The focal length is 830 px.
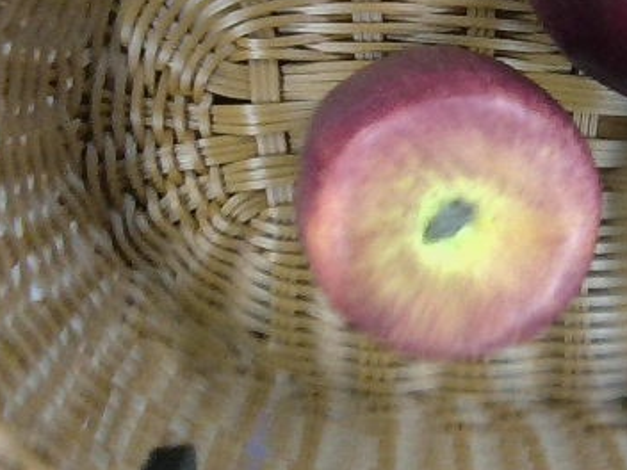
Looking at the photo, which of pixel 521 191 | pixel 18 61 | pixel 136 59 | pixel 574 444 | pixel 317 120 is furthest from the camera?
pixel 574 444

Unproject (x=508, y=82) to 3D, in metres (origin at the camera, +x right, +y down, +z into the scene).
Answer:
(0.040, -0.031, 0.165)

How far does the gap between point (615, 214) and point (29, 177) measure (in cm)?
16.8

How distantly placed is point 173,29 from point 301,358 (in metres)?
0.107

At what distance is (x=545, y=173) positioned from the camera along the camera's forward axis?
0.165 metres

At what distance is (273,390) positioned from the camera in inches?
10.31

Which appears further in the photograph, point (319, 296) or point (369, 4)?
point (319, 296)

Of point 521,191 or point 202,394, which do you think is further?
point 202,394

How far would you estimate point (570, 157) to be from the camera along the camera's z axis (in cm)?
16.7

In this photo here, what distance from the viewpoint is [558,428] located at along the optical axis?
0.851 feet

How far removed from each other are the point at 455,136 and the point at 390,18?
8.2 centimetres

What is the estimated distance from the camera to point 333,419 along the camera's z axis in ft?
0.856

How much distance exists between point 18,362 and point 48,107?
0.068m

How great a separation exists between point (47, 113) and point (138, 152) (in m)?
0.027

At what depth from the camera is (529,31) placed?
0.228 meters

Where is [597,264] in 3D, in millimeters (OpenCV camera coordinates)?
(87, 9, 249)

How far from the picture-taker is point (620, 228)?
246 millimetres

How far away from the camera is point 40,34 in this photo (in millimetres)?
218

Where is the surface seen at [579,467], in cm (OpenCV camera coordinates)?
(8.0, 7.0, 25.0)

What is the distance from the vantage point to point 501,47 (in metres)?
0.229

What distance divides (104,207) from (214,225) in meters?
0.033

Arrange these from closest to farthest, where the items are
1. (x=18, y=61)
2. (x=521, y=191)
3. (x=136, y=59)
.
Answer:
(x=521, y=191) < (x=18, y=61) < (x=136, y=59)

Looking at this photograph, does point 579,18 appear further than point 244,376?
No
